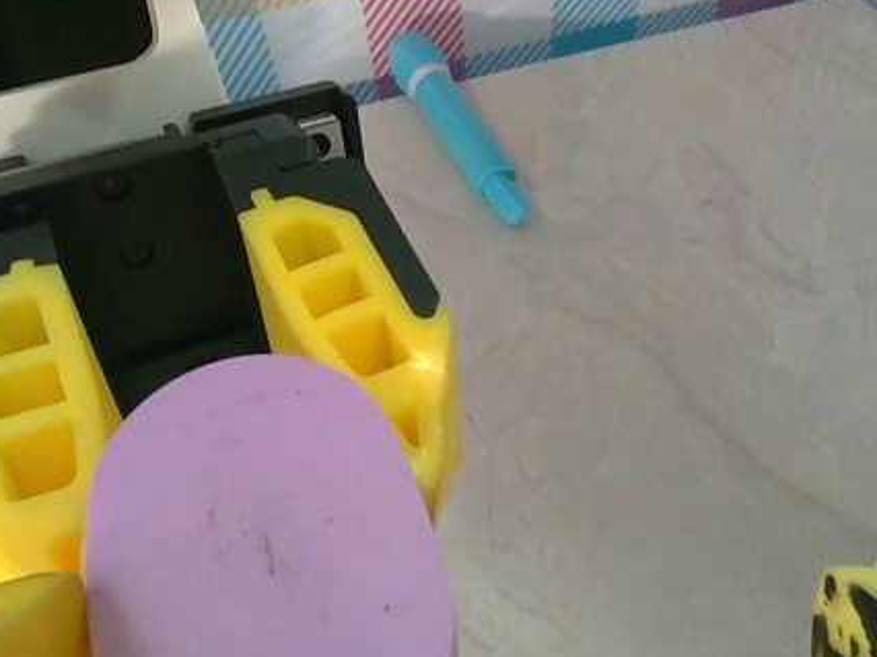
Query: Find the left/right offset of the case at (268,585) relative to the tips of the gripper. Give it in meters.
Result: 0.020 m to the left.
